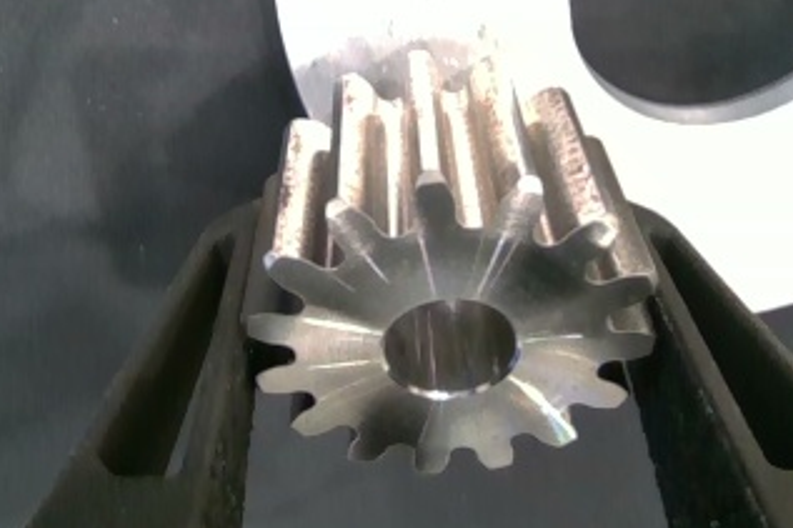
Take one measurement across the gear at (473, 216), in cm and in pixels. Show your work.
True size ≈ 5.3 cm
Edges: (421, 470), (503, 78)
Size in the image = √((503 − 421)² + (470 − 78)²) = 400 px
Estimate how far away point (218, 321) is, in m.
0.096
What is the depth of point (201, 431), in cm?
8.1
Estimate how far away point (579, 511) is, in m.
0.218
